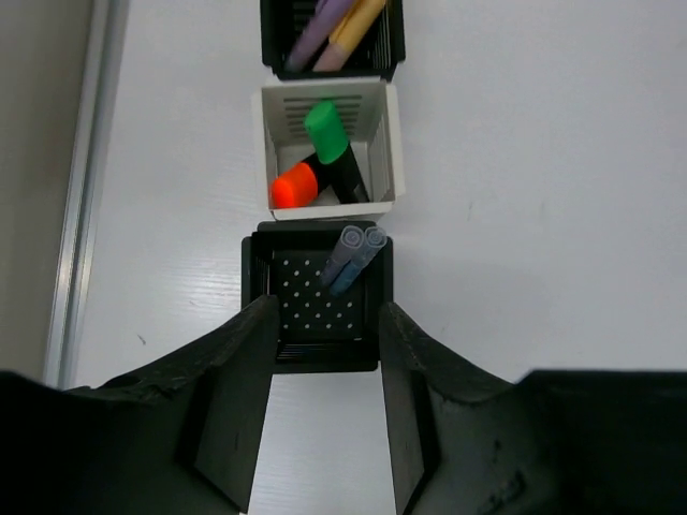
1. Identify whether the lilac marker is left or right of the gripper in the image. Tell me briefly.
Left.
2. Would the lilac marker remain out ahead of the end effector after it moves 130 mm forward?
yes
